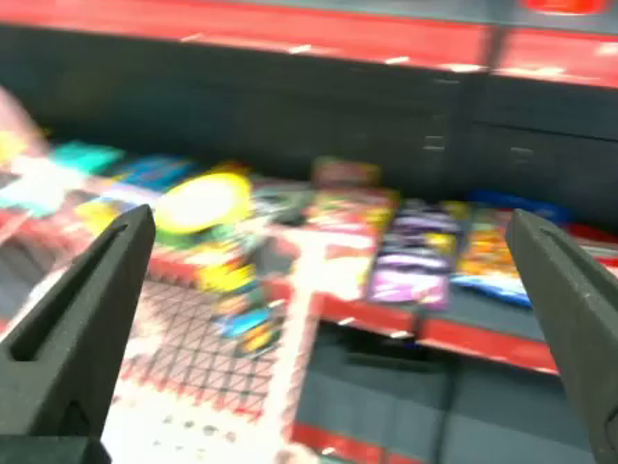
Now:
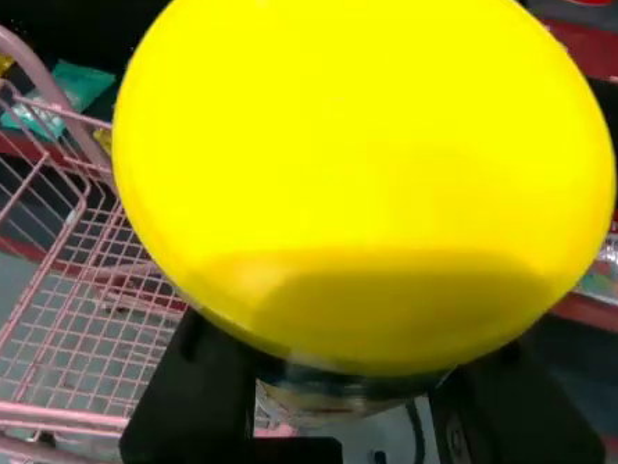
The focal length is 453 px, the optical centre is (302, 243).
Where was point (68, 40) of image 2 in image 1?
[76, 123]
